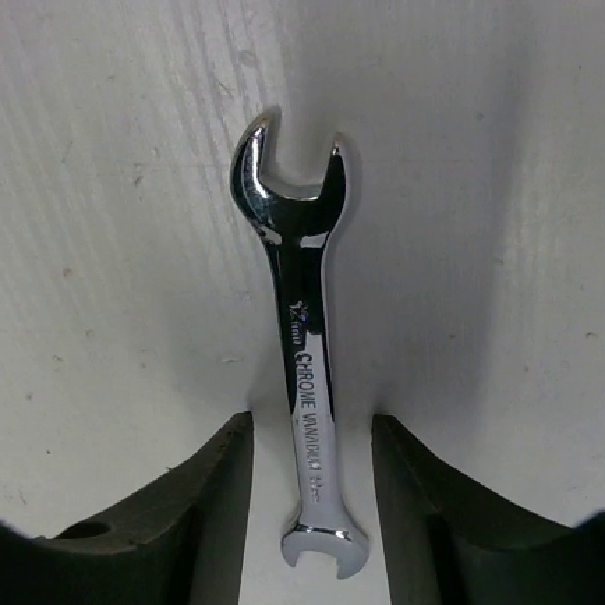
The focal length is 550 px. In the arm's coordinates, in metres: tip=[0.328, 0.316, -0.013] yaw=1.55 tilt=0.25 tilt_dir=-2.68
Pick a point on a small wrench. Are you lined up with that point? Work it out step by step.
Small wrench: at (303, 370)
Spot straight below the gripper: (313, 424)
Gap right in the image ≈ -0.002 m
Gap up in the image ≈ 0.020 m
Image right, in the arm's axes = (cos(yaw), sin(yaw)) = (cos(1.55), sin(1.55)) = (0.021, 1.000)
Image up, in the arm's axes = (-sin(yaw), cos(yaw)) = (-1.000, 0.021)
Move = gap right × image right + gap up × image up = -0.002 × (0.021, 1.000) + 0.020 × (-1.000, 0.021) = (-0.020, -0.002) m
New position = tip + move = (0.328, 0.316) + (-0.020, -0.002) = (0.308, 0.314) m
Length of the move = √((-0.020)² + (-0.002)²) = 0.02010 m
Lined up (within 0.02 m)? 0.02010 ≥ 0.02, so no
